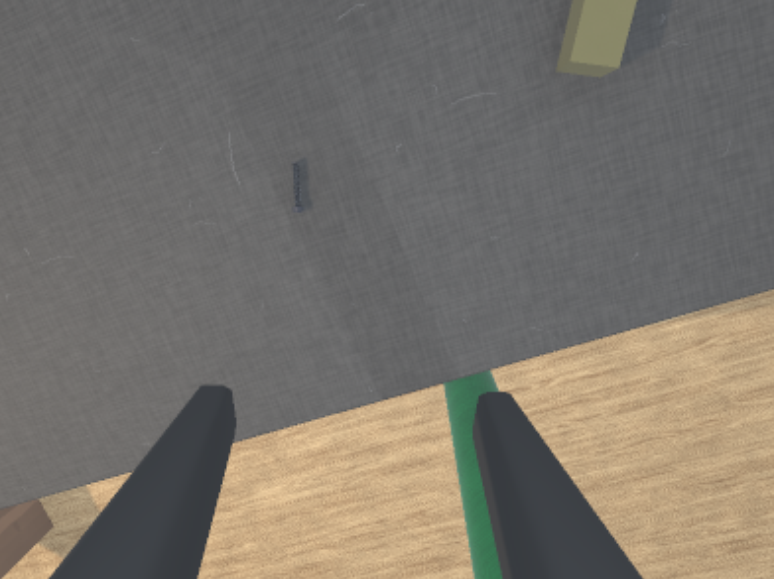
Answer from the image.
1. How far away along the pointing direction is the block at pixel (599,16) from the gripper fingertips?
Roughly 217 mm.
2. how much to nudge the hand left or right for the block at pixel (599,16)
Maybe 124 mm right.
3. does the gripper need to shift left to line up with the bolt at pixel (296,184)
Yep.
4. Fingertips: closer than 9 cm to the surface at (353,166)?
Nope.
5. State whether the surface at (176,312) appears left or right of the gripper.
Going by the photo, left.
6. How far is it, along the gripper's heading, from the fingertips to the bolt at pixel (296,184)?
Approx. 227 mm.
